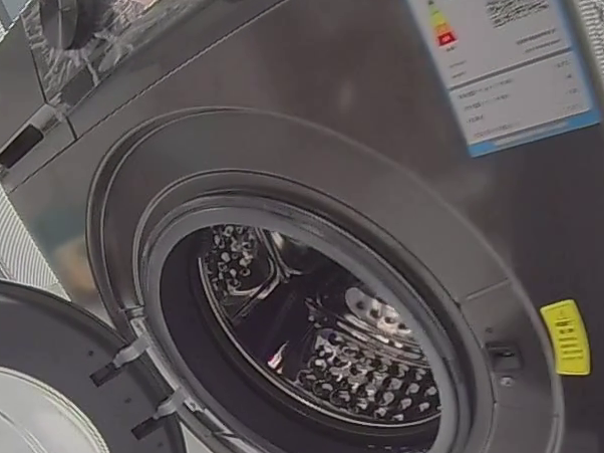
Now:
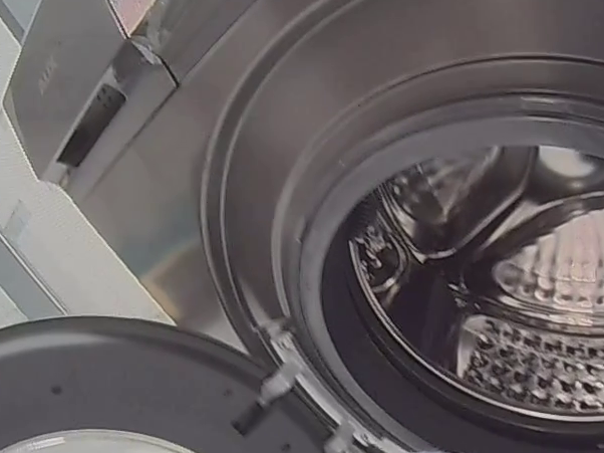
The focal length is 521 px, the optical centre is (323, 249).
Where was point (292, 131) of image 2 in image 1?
[146, 185]
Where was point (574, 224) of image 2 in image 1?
hidden
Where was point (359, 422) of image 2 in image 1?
[189, 392]
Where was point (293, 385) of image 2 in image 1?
[142, 355]
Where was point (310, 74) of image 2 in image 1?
[157, 155]
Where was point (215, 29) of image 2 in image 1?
[101, 112]
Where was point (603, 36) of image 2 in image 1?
[319, 177]
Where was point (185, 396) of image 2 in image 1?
[60, 351]
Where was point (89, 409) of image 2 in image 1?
out of view
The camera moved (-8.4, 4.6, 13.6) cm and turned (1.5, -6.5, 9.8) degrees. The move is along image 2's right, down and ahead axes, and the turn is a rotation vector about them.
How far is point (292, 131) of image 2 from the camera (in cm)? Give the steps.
Same point in image 1: (146, 185)
Lens distortion: small
With the camera's turn undone = (146, 185) rotated by (-1.5, 6.5, -9.8) degrees = (203, 226)
Parallax in y = 226 - 131 = 95 px
Pixels from centre = 226 - 249 = -23 px
Depth = (focal length * move down - pixels from centre * move ahead) / parallax = (521 * 4.6 - (-23) * 13.6) / 95 = (2396.6 - (-312.8)) / 95 = 2709.4 / 95 = 28.5 cm
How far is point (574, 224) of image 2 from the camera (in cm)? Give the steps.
Same point in image 1: hidden, so can't triangulate
Depth by eye ~ 53.9 cm
